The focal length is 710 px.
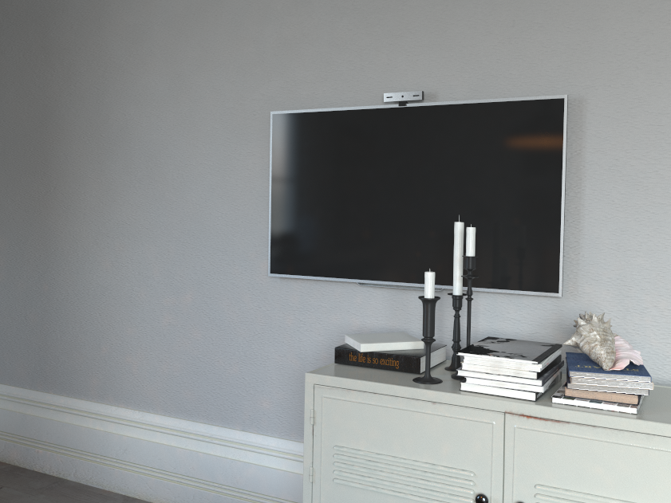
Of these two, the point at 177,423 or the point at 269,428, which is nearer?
the point at 269,428

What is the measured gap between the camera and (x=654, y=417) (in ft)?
5.30

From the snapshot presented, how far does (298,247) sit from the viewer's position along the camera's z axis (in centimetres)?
256

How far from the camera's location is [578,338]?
1772 mm

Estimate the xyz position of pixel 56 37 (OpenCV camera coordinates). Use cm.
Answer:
(-125, -96, 317)

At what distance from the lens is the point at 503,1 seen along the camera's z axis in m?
2.20

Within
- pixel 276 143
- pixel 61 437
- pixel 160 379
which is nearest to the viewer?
pixel 276 143

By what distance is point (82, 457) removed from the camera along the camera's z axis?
10.3 ft

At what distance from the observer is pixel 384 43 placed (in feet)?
7.89

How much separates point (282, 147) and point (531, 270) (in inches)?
39.4

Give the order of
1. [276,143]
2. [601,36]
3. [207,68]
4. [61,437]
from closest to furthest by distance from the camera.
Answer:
1. [601,36]
2. [276,143]
3. [207,68]
4. [61,437]

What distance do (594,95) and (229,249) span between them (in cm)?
144

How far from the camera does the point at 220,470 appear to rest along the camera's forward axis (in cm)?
277

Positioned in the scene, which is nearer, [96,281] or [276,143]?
[276,143]

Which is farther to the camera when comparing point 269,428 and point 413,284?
point 269,428

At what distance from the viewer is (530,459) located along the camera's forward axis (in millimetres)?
1707

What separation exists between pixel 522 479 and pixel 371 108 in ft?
4.22

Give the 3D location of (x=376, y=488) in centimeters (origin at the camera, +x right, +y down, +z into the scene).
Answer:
(11, 63, 191)

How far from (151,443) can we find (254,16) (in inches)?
69.1

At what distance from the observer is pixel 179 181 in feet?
9.40

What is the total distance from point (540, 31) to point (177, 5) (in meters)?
1.47

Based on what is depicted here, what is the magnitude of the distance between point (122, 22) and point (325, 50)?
100 cm

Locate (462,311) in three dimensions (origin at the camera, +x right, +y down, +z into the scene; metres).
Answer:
(0.42, 0.20, 2.32)
